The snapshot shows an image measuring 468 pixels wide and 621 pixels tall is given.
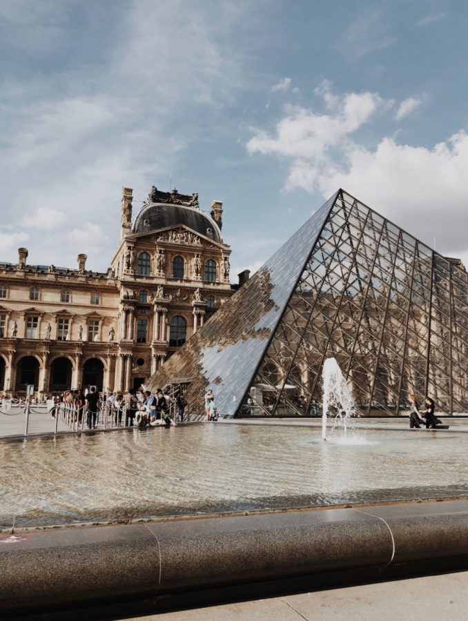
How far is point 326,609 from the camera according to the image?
94.1 inches

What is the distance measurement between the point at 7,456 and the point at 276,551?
590 cm

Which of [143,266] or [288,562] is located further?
[143,266]

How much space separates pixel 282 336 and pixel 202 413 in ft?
12.1

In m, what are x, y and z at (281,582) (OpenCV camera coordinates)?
(0.24, 1.39, 2.60)

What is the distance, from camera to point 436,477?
542 cm

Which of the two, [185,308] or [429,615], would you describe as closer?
[429,615]

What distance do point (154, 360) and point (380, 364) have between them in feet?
100.0

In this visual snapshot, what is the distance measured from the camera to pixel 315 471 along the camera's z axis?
5.92m

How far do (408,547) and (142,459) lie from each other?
16.1ft

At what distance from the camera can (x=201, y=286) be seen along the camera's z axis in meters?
48.2

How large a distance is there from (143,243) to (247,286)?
2414 centimetres

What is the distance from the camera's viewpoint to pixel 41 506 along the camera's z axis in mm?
3955

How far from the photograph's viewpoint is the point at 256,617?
2309mm

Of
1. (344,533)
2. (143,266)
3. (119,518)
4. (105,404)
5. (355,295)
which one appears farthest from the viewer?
(143,266)

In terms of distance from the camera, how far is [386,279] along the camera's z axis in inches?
802

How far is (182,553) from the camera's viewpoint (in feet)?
8.00

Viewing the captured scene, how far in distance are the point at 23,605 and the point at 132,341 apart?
144ft

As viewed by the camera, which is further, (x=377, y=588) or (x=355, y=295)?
(x=355, y=295)

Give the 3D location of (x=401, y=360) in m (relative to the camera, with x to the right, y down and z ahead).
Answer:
(5.79, 1.73, 17.59)

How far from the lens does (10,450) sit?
804 centimetres

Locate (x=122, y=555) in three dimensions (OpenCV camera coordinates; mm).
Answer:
(-516, 1133, 2354)

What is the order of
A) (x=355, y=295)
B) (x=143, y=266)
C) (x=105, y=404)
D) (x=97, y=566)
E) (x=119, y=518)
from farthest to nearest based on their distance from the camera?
(x=143, y=266)
(x=355, y=295)
(x=105, y=404)
(x=119, y=518)
(x=97, y=566)
